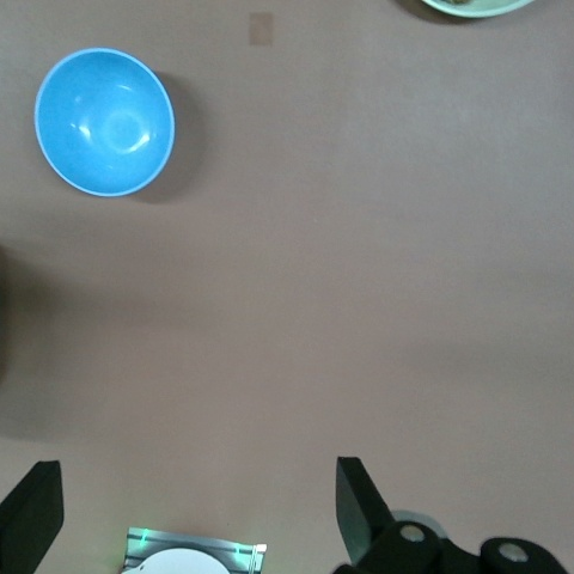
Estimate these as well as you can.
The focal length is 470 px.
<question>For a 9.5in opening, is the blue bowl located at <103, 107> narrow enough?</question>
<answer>yes</answer>
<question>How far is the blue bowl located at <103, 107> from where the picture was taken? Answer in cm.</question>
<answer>47.4cm</answer>
